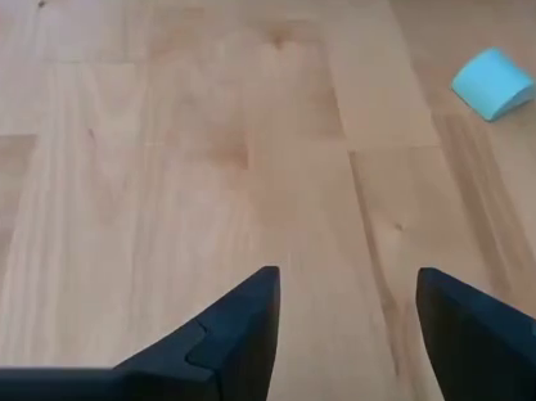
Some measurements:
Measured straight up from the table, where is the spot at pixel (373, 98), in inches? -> 0.0
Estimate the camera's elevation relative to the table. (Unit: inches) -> 6.0
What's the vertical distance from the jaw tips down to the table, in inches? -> 2.0
